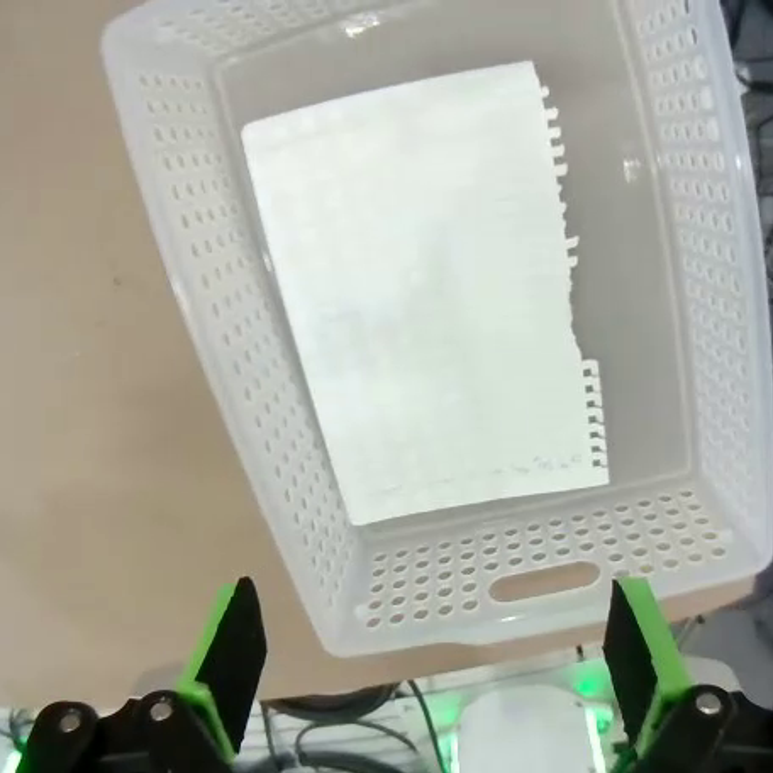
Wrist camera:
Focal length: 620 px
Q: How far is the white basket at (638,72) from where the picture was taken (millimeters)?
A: 236 millimeters
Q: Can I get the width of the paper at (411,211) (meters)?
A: 0.133 meters
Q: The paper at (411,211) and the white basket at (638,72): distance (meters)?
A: 0.122 meters
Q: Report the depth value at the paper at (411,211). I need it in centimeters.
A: 26.4 centimeters
